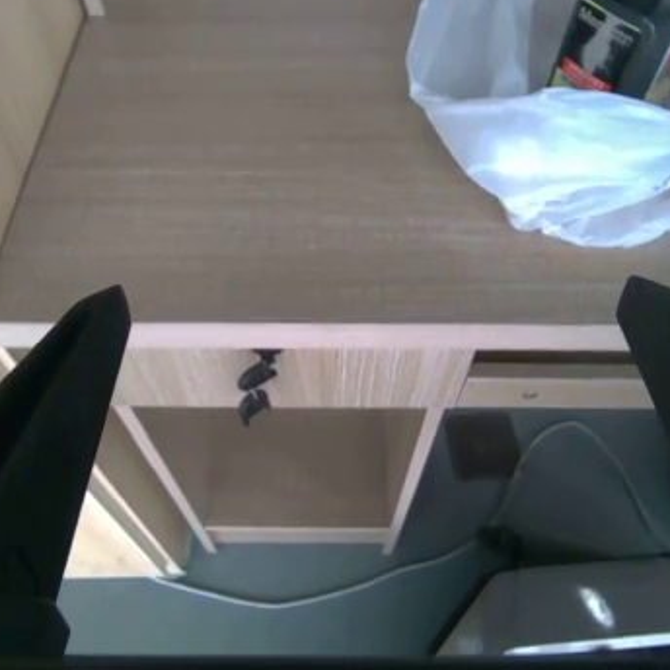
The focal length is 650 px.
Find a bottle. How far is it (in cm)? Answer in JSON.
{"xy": [626, 16], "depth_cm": 40.0}
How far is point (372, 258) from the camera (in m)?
0.414
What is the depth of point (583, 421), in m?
1.108
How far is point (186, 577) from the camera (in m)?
0.980
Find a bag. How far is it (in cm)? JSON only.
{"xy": [608, 170], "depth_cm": 37.8}
